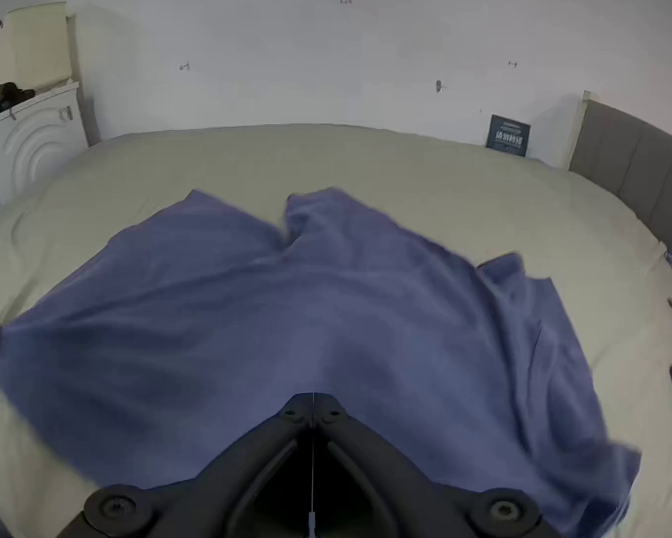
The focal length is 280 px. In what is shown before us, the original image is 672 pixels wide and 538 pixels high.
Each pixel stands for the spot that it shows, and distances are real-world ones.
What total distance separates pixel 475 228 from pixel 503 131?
2.622 feet

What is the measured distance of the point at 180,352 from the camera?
20.1 cm

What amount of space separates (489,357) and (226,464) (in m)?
0.23

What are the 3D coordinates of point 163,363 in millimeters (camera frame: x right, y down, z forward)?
(-139, 77, 190)

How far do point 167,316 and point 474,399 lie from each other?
0.27 metres

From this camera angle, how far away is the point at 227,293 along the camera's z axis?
256 millimetres

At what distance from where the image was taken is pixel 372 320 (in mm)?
241

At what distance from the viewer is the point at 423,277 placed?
0.933 ft

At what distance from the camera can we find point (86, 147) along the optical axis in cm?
91.6

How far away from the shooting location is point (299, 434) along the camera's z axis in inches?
3.04

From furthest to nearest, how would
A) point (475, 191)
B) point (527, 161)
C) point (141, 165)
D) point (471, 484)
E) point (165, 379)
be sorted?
point (527, 161), point (141, 165), point (475, 191), point (165, 379), point (471, 484)

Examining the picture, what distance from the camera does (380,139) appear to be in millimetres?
765

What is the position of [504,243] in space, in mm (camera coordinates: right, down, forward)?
(238, -36, 351)

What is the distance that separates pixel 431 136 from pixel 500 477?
3.408ft

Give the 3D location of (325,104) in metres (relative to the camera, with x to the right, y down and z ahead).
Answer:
(-0.032, -0.597, 0.909)

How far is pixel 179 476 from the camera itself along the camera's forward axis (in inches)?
4.87

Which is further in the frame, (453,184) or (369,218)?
(453,184)

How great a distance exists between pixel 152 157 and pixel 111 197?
0.27 meters

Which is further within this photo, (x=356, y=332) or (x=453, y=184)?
(x=453, y=184)

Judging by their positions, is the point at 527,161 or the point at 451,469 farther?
the point at 527,161

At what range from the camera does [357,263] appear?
11.56 inches

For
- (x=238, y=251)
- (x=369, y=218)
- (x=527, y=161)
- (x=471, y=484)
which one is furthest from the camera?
(x=527, y=161)

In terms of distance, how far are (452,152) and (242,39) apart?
83.8 cm
